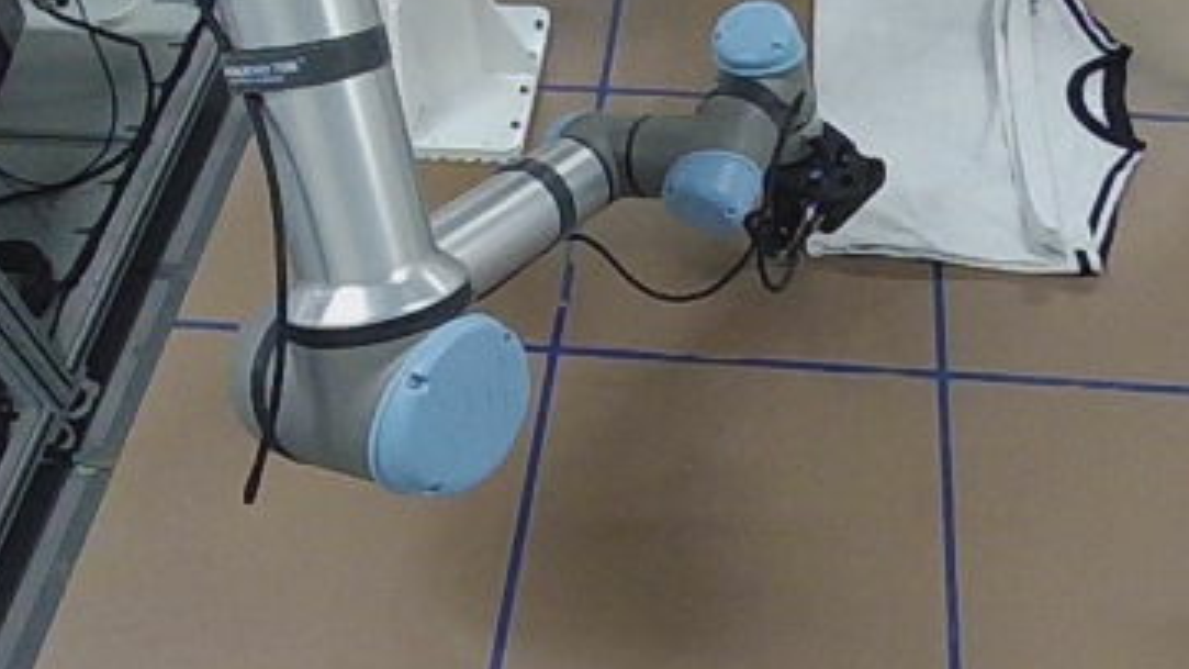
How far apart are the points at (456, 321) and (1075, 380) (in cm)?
72.7
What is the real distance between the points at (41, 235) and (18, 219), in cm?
8.0
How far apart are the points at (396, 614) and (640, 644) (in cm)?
22.0
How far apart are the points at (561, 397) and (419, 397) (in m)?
0.52
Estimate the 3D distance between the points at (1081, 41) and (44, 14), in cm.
227.8
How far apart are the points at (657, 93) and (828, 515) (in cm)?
61.0
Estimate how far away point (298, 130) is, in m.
0.67
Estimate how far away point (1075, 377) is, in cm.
124.0
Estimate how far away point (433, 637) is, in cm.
107.6
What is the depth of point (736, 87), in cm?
104.1
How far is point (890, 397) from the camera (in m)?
1.22
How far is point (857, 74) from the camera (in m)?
1.49
